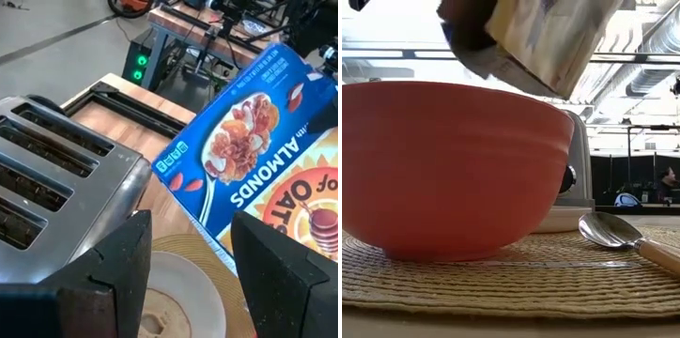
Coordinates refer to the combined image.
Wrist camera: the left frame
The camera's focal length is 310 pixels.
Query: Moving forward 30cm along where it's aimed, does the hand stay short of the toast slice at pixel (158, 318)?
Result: nope
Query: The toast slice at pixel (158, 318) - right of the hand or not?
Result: nope
